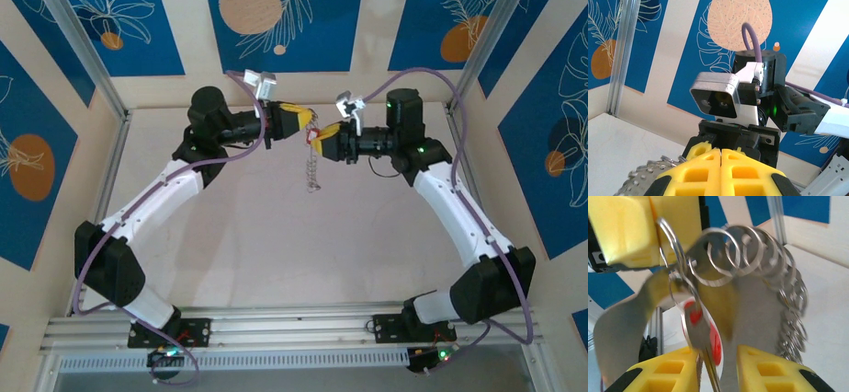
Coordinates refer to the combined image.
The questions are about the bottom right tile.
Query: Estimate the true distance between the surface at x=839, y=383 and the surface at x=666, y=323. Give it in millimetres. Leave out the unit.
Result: 609
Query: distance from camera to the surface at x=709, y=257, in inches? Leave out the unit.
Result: 3.2
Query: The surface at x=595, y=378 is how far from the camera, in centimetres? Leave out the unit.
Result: 62.2
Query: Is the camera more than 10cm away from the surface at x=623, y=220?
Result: no
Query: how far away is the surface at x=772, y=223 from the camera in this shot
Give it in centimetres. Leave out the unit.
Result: 78.1
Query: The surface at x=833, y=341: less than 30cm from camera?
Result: no
